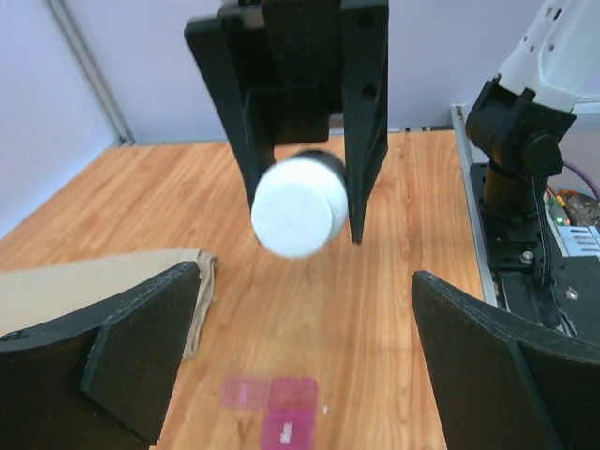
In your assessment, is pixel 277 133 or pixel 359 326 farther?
pixel 359 326

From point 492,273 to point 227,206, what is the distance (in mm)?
366

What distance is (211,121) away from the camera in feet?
2.669

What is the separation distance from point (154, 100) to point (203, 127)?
0.120 meters

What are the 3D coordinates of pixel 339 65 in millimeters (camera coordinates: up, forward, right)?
(90, 200, 19)

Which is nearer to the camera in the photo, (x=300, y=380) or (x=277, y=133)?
(x=277, y=133)

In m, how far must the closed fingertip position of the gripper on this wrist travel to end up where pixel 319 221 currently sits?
0.030

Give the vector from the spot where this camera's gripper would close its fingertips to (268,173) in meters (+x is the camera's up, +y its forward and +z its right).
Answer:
(0.046, 0.035, -0.018)

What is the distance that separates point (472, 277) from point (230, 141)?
0.294 metres

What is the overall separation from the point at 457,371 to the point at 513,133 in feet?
1.010

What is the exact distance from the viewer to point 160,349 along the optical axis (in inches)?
4.38

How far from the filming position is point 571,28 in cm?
29.6

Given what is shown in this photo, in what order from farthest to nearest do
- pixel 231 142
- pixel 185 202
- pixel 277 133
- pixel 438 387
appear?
pixel 185 202, pixel 277 133, pixel 231 142, pixel 438 387

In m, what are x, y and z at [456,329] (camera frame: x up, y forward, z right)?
(-0.029, 0.103, 0.043)

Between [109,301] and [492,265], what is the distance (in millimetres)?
376

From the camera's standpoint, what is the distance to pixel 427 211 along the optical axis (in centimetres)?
47.0

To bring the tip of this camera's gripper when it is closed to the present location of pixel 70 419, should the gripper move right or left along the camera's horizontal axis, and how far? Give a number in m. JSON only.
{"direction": "left", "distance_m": 0.045}

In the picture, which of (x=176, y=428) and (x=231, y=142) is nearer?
(x=231, y=142)

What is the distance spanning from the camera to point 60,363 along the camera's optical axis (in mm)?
66

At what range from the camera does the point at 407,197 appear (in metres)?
0.499

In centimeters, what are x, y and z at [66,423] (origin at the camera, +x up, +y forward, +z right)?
(-3.8, 7.0, -4.7)

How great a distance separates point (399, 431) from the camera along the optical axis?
28.1cm

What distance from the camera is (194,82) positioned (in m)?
0.759

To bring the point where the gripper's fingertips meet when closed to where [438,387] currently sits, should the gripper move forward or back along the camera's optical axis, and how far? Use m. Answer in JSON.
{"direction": "back", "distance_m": 0.034}

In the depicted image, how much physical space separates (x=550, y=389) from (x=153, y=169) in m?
0.718

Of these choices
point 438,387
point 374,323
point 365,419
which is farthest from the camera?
point 374,323

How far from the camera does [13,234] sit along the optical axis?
593mm
